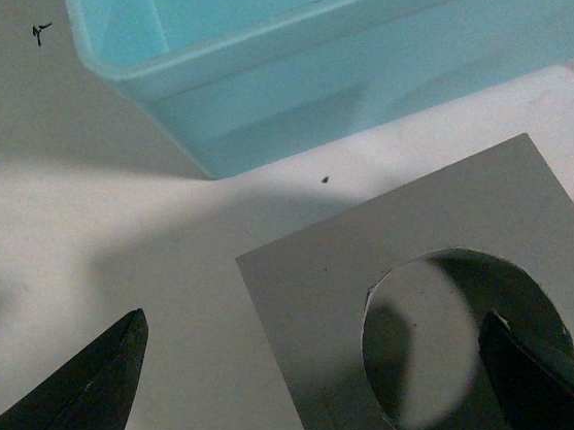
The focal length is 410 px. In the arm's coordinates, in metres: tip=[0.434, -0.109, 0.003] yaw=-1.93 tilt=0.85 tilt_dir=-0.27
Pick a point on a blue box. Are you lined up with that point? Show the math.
Blue box: at (258, 69)
Going straight down, the gripper lands at: (303, 317)
Error right in the picture ~ -0.012 m
Error up in the picture ~ 0.068 m
Picture right, in the arm's axes = (cos(yaw), sin(yaw)) = (cos(-1.93), sin(-1.93)) = (-0.352, -0.936)
Picture up, in the arm's axes = (-sin(yaw), cos(yaw)) = (0.936, -0.352)
Move = error right * picture right + error up * picture up = -0.012 * (-0.352, -0.936) + 0.068 * (0.936, -0.352) = (0.068, -0.013) m
New position = tip + move = (0.434, -0.109) + (0.068, -0.013) = (0.502, -0.122) m
Distance to move = sqrt(0.068**2 + (-0.013)**2) = 0.069 m
Lined up (within 0.02 m)? 0.069 >= 0.02, so no
